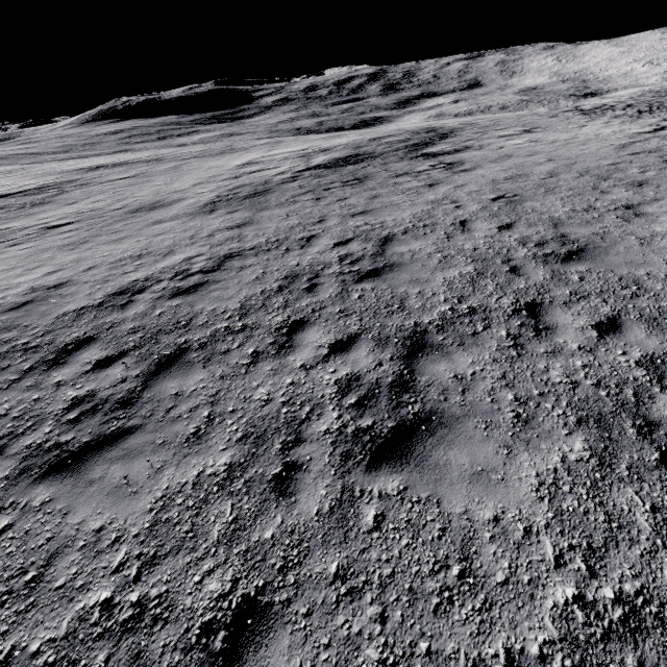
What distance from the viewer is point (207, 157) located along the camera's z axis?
1016 inches

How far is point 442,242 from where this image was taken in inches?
318

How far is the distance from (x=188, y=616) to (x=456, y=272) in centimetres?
664

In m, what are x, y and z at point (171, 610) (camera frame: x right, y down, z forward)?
(-1.44, 2.46, 2.97)

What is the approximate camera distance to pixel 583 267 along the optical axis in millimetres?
6504

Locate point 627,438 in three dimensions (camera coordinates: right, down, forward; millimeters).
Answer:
(3307, 1177, 3746)

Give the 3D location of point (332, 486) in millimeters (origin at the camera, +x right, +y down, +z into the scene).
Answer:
(-6, 1685, 3680)

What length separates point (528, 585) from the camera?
2838 mm

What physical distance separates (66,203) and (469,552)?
2238 centimetres

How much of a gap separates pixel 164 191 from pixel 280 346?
15.8 m

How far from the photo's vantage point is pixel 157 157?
96.2 ft

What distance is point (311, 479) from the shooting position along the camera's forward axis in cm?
376

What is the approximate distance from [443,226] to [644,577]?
7786mm

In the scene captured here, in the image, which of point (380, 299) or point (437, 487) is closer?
point (437, 487)

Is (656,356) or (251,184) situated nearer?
(656,356)

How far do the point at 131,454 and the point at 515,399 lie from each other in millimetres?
4982

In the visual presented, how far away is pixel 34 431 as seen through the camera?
15.6 ft

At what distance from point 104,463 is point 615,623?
5386 millimetres

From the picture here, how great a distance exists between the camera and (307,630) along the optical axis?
2.77 meters

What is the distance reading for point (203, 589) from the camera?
3.06 m

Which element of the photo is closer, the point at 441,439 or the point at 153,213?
the point at 441,439

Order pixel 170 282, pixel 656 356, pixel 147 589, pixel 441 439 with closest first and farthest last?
pixel 147 589, pixel 441 439, pixel 656 356, pixel 170 282

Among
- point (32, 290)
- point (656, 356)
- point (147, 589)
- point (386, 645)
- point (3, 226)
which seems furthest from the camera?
point (3, 226)
